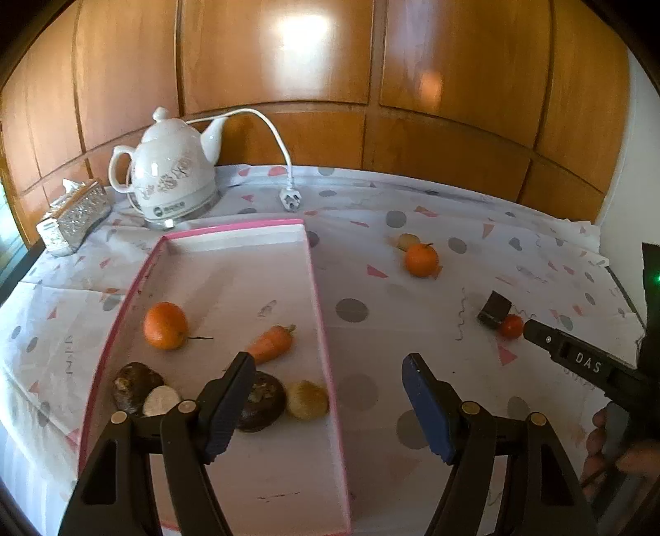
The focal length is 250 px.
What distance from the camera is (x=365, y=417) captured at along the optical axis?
160 mm

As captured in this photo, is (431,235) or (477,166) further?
(477,166)

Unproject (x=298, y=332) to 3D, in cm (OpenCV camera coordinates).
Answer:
(-2.5, 3.8, 20.9)

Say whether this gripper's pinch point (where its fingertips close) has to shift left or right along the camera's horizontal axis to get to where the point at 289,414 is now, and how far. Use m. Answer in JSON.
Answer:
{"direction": "left", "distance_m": 0.026}

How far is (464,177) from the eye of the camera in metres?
0.442

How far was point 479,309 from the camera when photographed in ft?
0.807

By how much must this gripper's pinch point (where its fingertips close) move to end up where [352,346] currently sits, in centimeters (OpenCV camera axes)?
(2.0, 1.3, 7.4)

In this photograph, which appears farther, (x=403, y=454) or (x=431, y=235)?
(x=431, y=235)

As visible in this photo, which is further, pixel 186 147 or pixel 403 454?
pixel 186 147

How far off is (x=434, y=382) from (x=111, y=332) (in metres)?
0.243

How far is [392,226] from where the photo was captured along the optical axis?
34.1 centimetres

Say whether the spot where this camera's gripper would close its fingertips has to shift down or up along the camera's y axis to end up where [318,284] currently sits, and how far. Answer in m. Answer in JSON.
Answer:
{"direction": "up", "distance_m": 0.038}

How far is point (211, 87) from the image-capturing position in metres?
0.334

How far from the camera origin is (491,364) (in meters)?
0.194

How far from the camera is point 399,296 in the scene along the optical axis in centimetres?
25.1

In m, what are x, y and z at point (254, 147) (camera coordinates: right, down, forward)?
(-0.145, -0.275, 0.430)

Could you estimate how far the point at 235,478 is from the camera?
0.395 ft

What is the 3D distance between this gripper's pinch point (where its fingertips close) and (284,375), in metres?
0.066

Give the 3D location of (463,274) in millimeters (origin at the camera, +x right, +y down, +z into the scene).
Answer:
(172, -16, 289)

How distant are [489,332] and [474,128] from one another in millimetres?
410

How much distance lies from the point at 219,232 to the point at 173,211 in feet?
0.446

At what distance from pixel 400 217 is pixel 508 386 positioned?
263mm

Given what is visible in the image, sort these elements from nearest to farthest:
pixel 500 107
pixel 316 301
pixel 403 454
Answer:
pixel 403 454, pixel 316 301, pixel 500 107

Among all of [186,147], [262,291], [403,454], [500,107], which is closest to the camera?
[403,454]

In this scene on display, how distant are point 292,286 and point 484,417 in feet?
0.684

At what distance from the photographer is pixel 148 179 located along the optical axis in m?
0.286

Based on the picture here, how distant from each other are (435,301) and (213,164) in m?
0.393
